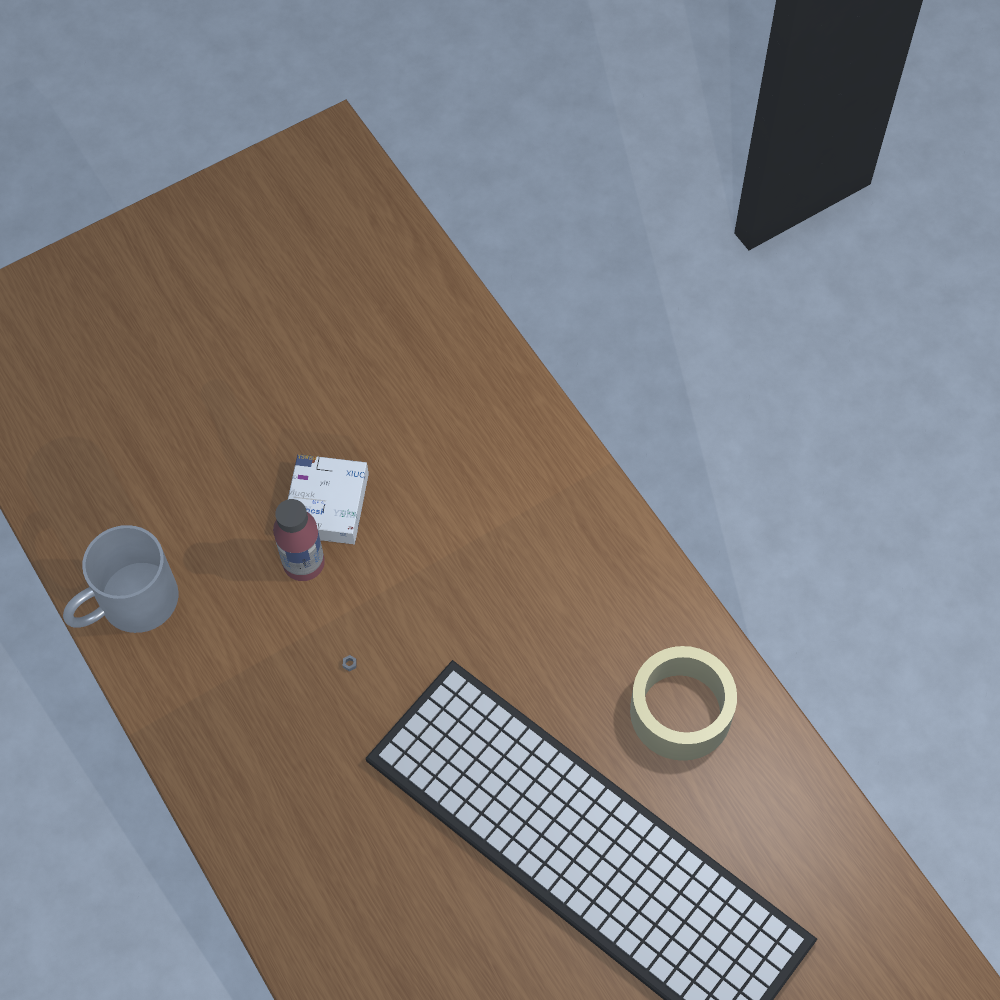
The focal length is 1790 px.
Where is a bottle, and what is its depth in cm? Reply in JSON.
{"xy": [298, 541], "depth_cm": 173.8}
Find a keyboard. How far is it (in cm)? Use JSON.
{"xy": [587, 847], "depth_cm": 167.1}
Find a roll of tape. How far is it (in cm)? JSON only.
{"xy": [698, 670], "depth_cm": 173.9}
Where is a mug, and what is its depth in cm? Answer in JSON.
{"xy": [124, 574], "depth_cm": 181.4}
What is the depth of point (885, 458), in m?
2.919
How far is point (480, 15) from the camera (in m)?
3.352
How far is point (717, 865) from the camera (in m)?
1.662
